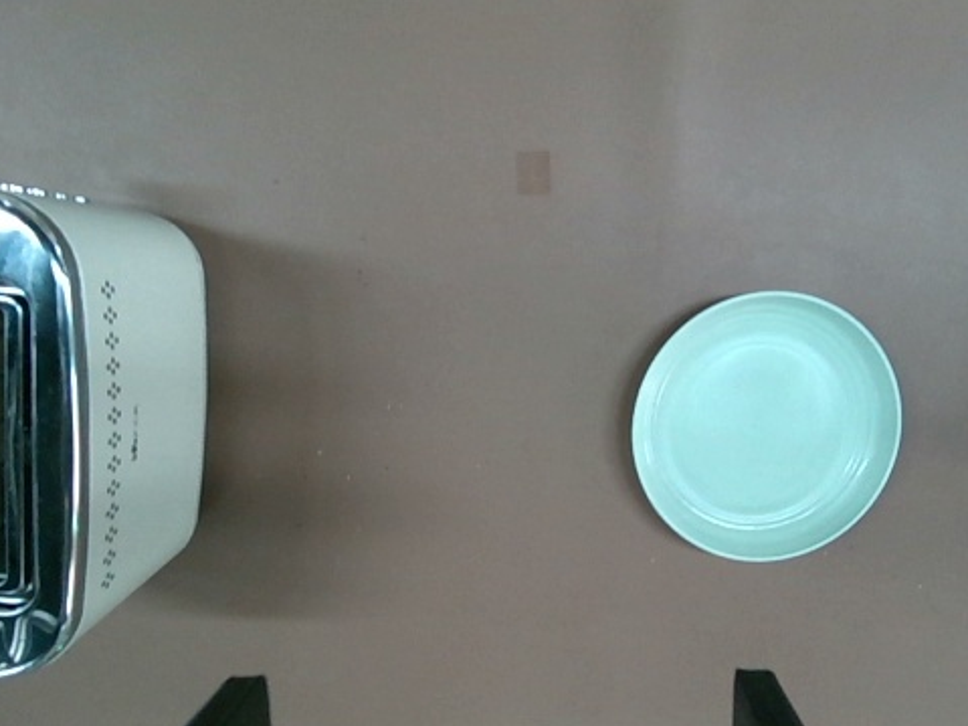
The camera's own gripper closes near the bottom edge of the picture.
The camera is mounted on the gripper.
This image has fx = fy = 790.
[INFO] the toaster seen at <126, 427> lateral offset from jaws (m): left by 0.223
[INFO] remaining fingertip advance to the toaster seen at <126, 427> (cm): 26.0
